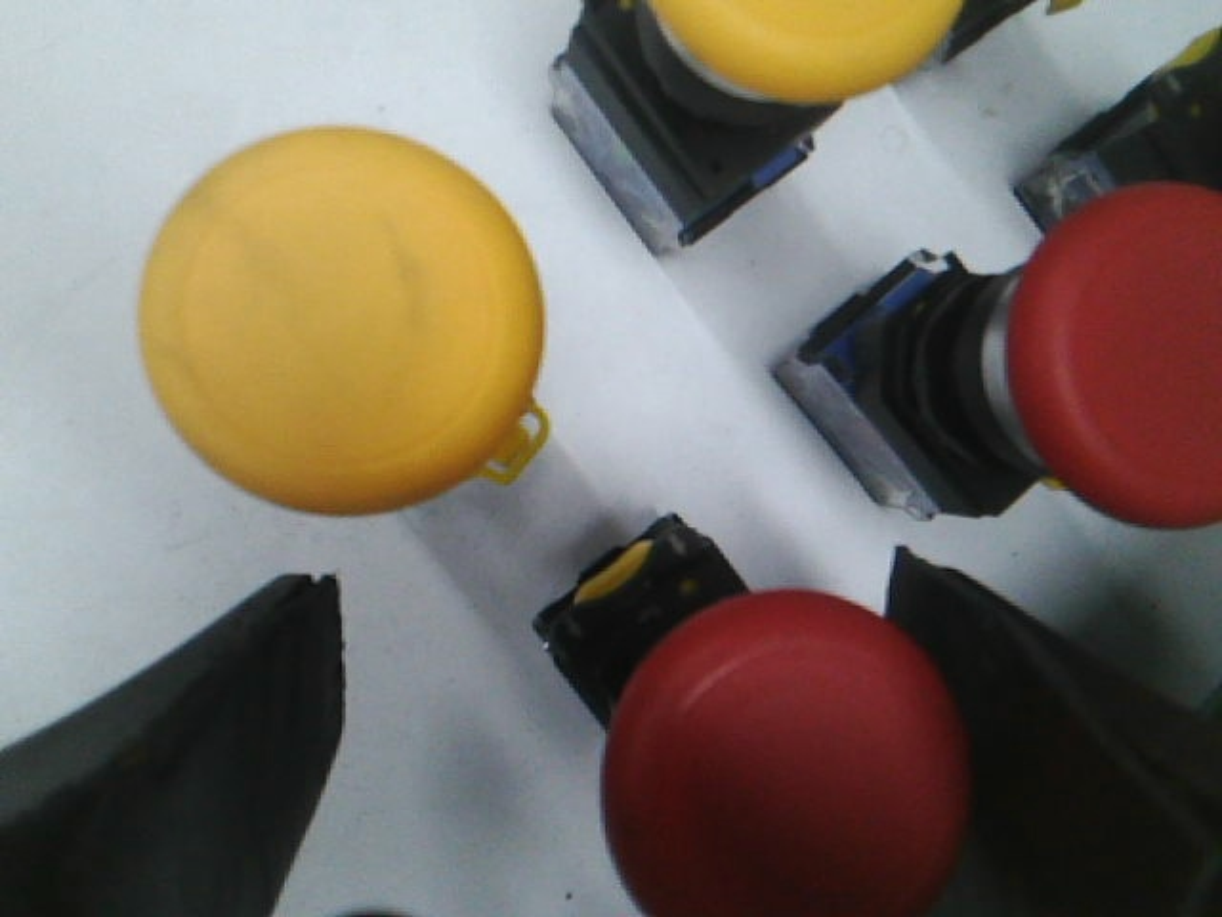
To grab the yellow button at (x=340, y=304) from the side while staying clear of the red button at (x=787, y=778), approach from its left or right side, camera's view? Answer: left
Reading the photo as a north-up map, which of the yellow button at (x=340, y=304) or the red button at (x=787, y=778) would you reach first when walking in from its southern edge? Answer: the red button
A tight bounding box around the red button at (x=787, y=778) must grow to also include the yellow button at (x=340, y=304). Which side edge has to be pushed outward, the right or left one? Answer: left
